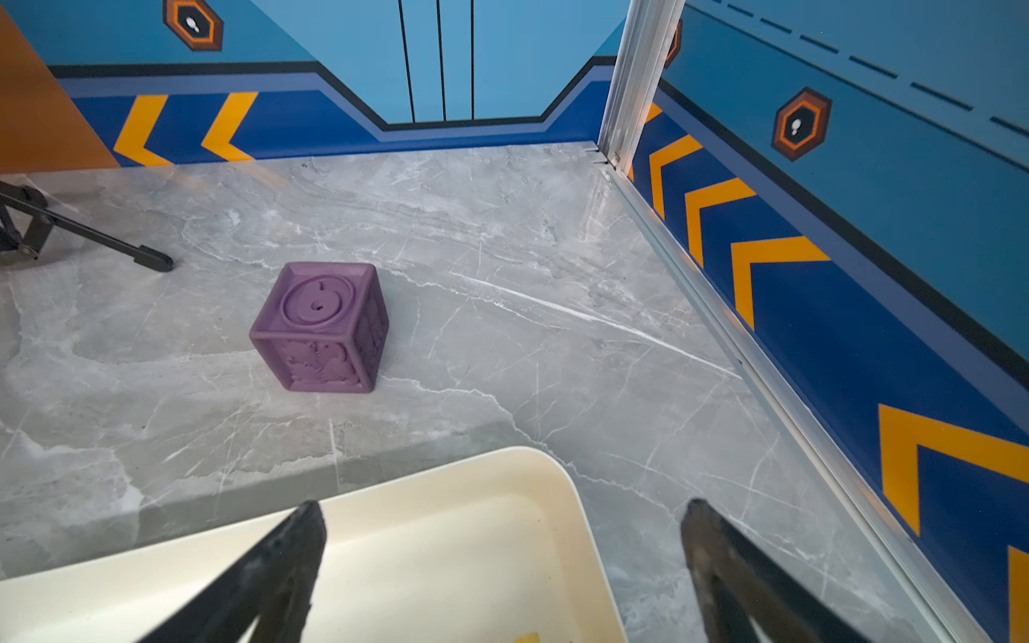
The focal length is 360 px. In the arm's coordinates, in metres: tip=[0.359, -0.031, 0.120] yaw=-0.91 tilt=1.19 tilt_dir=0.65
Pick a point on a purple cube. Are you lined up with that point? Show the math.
Purple cube: at (319, 329)
Going straight down, the gripper lands at: (493, 582)
Error right in the picture: about -0.100 m
Error up in the picture: about 0.099 m
Picture right, in the arm's axes = (cos(yaw), sin(yaw)) = (cos(-0.91), sin(-0.91)) = (0.614, -0.790)
Picture up, in the arm's axes = (-sin(yaw), cos(yaw)) = (0.790, 0.614)
Move = error right * picture right + error up * picture up = -0.100 * (0.614, -0.790) + 0.099 * (0.790, 0.614) = (0.017, 0.140) m
Target = tip + move = (0.359, -0.031) + (0.017, 0.140) = (0.376, 0.109) m
Length of the move = sqrt(0.017^2 + 0.140^2) = 0.141 m
Lined up (within 0.02 m)? 0.141 >= 0.02, so no
